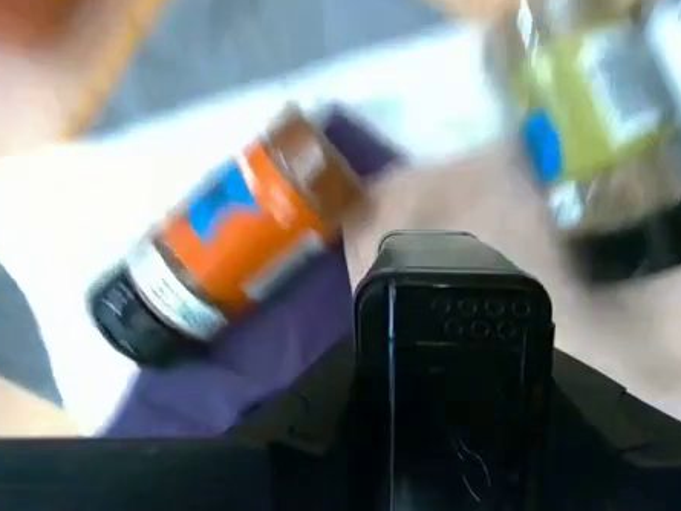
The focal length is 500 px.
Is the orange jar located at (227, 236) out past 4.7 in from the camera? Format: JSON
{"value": true}
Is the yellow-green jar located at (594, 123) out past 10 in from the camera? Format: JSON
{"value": false}
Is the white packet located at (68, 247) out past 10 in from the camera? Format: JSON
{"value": false}
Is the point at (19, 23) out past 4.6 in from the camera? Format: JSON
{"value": true}
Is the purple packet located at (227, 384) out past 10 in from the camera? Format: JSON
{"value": false}
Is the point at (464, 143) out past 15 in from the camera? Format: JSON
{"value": false}
